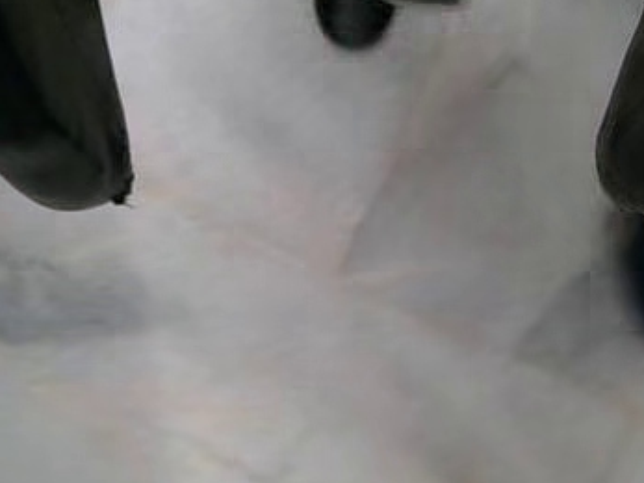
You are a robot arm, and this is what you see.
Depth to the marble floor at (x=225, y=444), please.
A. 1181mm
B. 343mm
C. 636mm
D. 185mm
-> C
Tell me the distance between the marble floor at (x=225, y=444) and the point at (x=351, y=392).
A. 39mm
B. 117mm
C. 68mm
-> B
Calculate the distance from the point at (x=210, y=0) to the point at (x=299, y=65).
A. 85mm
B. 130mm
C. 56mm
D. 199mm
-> A
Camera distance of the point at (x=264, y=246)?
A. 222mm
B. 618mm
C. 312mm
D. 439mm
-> B
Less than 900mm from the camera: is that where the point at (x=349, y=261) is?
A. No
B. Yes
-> B
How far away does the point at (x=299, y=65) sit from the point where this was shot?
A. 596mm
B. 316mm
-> A
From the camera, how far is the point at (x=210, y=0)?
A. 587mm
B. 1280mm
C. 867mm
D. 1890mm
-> A
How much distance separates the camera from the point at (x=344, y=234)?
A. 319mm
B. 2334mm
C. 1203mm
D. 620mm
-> D
